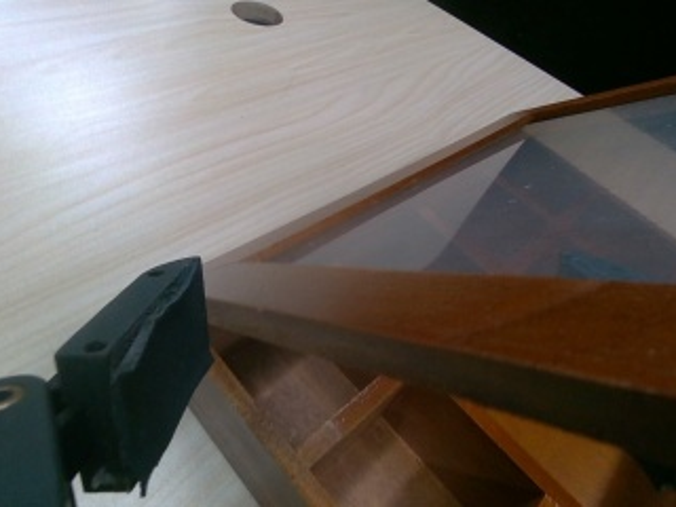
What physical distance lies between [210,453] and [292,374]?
4.7 cm

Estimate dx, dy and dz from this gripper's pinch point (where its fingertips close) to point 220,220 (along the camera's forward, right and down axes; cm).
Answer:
(14.7, -7.5, -2.6)

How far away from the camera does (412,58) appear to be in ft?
1.505

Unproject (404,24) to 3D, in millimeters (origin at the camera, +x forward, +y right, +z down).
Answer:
(506, 74, -254)

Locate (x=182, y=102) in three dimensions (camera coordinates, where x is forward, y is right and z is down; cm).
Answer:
(32.0, -10.9, -10.6)

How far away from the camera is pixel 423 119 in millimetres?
387

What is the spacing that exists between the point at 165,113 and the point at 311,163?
4.11 inches

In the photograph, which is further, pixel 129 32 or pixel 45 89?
pixel 129 32

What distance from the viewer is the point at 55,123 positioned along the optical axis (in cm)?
27.6

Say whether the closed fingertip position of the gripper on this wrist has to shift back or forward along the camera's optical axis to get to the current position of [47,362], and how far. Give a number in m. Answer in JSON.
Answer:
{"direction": "forward", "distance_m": 0.075}

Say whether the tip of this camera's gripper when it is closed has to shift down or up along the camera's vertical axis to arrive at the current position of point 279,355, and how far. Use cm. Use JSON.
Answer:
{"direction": "down", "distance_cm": 4.0}

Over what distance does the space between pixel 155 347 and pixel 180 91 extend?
11.82 inches

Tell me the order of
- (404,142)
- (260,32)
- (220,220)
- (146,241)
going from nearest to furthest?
(146,241) < (220,220) < (404,142) < (260,32)

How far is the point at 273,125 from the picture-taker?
32.9 cm

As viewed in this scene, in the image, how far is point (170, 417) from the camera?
0.248 feet

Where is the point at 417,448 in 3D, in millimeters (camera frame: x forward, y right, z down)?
(201, 35, 86)

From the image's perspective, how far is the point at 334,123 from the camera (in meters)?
0.351

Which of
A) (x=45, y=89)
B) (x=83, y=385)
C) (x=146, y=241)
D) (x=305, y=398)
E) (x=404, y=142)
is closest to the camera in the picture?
(x=83, y=385)

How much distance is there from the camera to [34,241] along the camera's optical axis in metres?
0.222

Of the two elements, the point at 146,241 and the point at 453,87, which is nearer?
the point at 146,241

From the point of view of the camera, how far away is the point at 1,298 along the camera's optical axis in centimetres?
20.0

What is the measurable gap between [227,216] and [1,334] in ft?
0.397

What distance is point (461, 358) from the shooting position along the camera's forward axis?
0.062 meters

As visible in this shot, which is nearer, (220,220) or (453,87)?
(220,220)

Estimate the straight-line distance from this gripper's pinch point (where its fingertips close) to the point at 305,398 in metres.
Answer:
0.109

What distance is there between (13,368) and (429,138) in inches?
12.25

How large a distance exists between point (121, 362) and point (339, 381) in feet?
0.512
